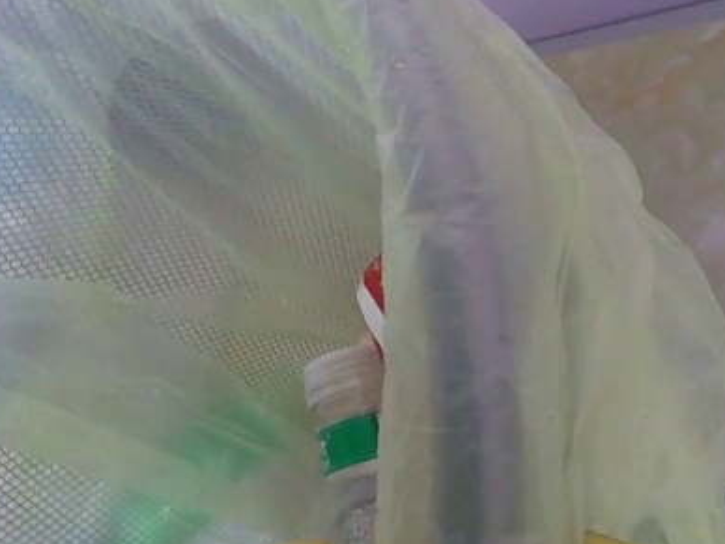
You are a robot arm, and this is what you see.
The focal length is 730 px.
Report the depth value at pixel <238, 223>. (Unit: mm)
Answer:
308
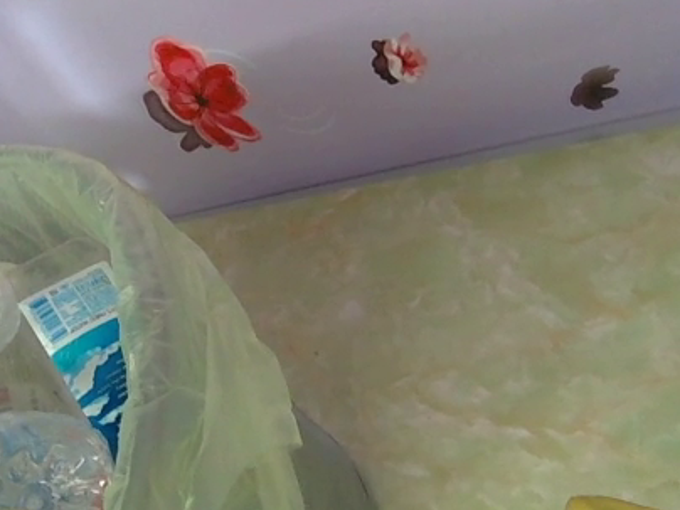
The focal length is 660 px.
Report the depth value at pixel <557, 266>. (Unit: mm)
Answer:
460
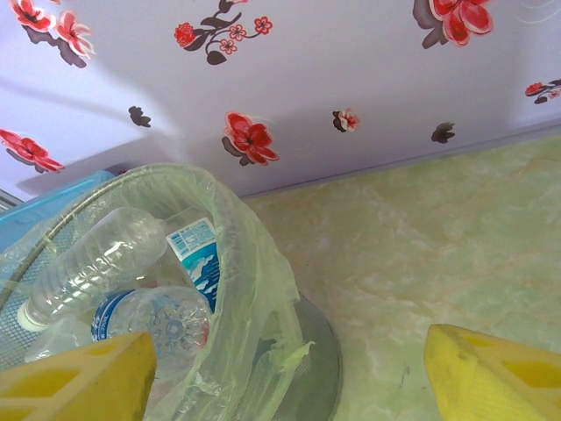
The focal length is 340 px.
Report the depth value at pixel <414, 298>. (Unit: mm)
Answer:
421
